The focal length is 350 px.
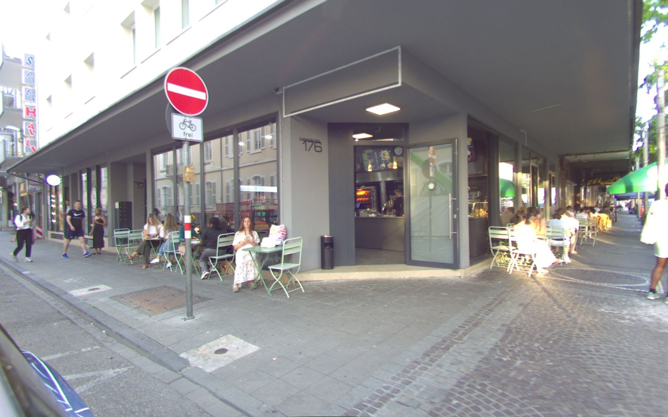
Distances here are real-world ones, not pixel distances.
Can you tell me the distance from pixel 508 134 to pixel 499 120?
3.13ft

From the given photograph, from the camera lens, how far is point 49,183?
53.1 feet

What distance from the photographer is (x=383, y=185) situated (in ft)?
39.1

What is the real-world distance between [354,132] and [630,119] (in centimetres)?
767

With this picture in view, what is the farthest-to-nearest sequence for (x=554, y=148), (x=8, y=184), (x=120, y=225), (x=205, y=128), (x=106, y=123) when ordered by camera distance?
(x=8, y=184)
(x=554, y=148)
(x=120, y=225)
(x=106, y=123)
(x=205, y=128)

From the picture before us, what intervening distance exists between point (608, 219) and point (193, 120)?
2068cm

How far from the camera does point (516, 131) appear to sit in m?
9.31

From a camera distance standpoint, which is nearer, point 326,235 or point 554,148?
point 326,235

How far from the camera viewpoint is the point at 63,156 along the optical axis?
520 inches

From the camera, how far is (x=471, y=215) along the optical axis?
6.51 meters

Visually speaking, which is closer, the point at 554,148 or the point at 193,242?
the point at 193,242

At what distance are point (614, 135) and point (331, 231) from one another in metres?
10.3

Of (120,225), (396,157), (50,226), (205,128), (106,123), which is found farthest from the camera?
(50,226)

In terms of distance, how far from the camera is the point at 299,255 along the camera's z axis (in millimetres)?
6124

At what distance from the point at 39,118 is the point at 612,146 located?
27.4 m

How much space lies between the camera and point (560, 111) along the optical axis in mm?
8251

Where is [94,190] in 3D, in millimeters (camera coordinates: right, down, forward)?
(-9114, -619, 13506)

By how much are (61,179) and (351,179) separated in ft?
54.1

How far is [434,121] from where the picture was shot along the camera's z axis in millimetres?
6683

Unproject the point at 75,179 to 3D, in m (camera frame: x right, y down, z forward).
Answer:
(-11.44, -1.24, 15.68)

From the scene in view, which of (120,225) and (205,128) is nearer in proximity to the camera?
(205,128)

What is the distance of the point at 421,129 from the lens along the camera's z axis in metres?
6.80

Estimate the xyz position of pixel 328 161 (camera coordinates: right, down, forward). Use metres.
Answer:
(0.00, -0.87, 6.76)
